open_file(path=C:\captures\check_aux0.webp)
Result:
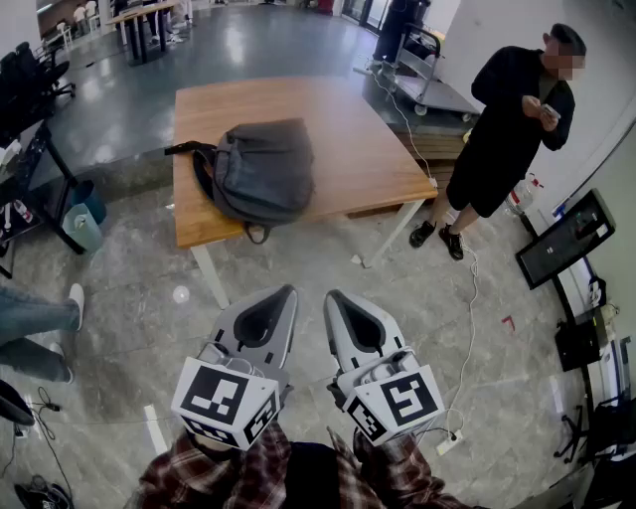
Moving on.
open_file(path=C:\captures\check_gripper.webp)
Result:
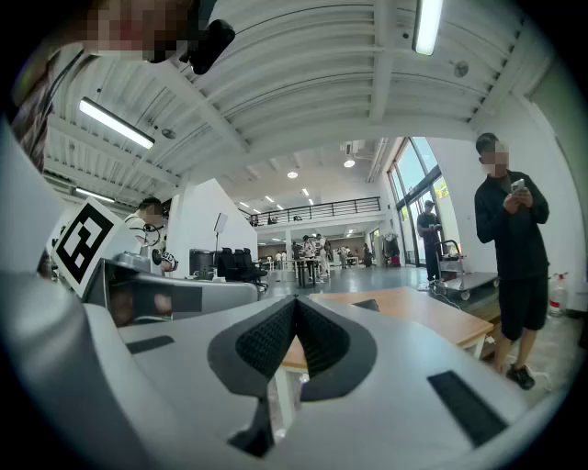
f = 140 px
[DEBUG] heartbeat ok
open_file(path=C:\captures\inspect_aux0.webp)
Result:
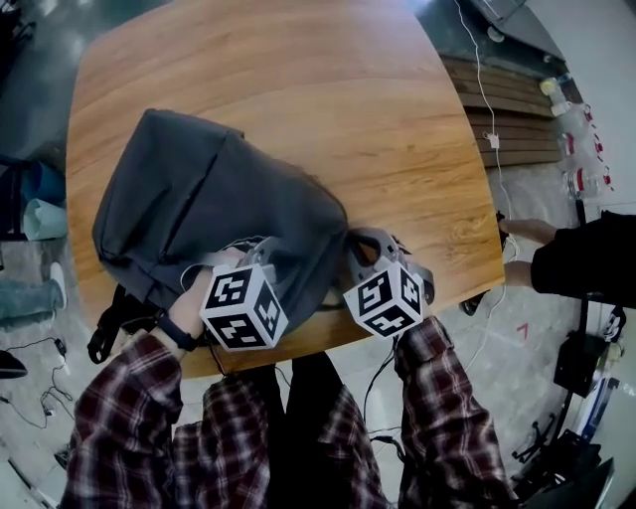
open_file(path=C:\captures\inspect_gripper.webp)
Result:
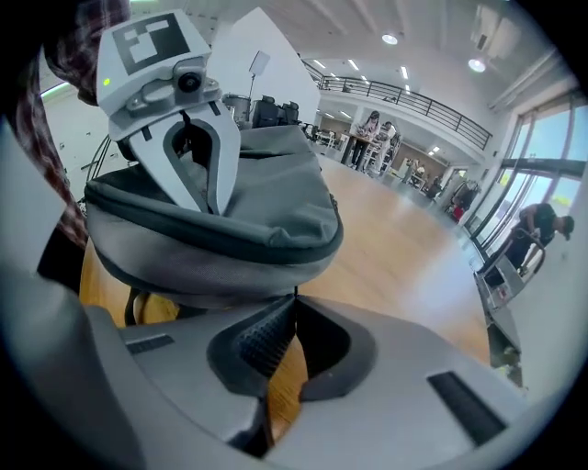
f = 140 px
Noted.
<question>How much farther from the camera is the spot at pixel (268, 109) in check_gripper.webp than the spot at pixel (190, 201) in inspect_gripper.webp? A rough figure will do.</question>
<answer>131 cm</answer>
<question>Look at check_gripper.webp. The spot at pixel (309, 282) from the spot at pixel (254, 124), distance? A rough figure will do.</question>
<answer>403 cm</answer>
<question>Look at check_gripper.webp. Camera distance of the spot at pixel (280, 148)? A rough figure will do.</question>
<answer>184 cm</answer>
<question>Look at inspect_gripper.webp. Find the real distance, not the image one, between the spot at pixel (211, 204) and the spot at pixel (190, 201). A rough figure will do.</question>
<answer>2 cm</answer>
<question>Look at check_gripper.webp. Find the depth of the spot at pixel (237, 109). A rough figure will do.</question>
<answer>133 cm</answer>
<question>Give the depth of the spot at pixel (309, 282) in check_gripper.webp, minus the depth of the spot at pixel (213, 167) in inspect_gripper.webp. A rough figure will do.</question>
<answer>394 cm</answer>
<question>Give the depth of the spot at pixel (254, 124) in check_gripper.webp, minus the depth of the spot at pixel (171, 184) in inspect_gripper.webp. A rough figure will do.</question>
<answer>154 cm</answer>
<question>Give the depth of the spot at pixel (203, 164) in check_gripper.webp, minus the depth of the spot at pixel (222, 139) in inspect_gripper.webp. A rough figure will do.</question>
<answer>213 cm</answer>
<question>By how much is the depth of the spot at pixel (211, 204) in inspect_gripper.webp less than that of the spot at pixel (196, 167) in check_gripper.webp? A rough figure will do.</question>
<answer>218 cm</answer>
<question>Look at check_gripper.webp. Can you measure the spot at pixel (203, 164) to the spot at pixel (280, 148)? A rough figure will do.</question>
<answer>161 cm</answer>
